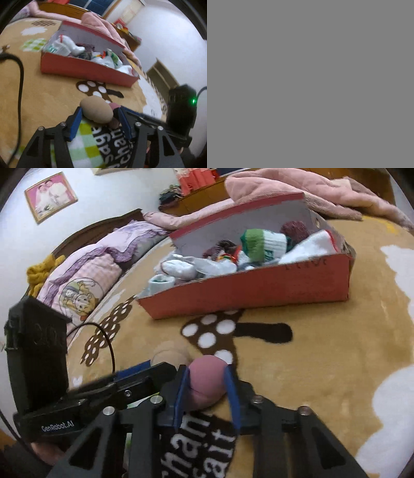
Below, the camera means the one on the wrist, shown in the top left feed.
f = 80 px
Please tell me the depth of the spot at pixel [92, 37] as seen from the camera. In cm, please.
24.1 centimetres

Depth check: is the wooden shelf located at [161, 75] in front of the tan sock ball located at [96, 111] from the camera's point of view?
no

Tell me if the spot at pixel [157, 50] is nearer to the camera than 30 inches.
no

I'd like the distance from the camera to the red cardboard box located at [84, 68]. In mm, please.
147 millimetres

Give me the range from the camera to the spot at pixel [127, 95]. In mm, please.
230 millimetres

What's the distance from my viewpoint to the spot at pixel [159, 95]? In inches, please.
18.8 inches

